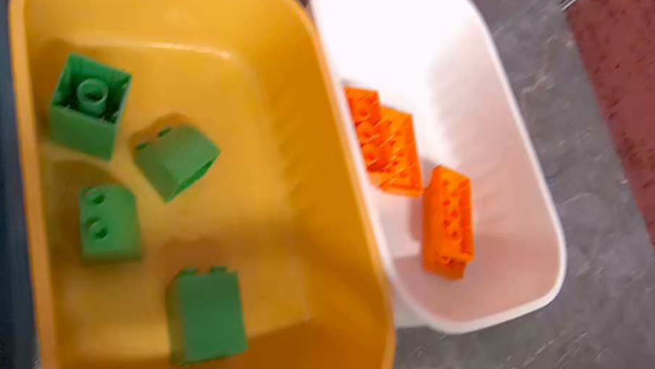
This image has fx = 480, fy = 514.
Operator: Splitting the image down the middle, would the left piece hold more or less of the studded orange lego near (446, 243) than the right piece?
[a] less
[b] more
Robot: [a] less
Operator: Would tapping the studded orange lego near (446, 243) from the left move it closer to the middle of the image?
[a] no
[b] yes
Robot: [a] no
Operator: If depth is the z coordinate along the optical axis, pointing away from the lens, is the depth of the studded orange lego near (446, 243) higher than that of the green lego near (208, 335)?
[a] no
[b] yes
Robot: [b] yes
Operator: Calling sorted(objects, key=lambda o: o.y) on pixel coordinates with y pointing down, which is last, the studded orange lego near (446, 243) or the green lego near (208, 335)?
[a] the studded orange lego
[b] the green lego
Robot: [b] the green lego
Operator: If a crop mistakenly cut the green lego near (208, 335) out of the photo, which half was removed, left or right?
[a] right
[b] left
Robot: [b] left
Operator: A rope from the camera is just long enough to reach the studded orange lego near (446, 243). Would it reach the green lego near (208, 335) too?
[a] no
[b] yes
Robot: [b] yes
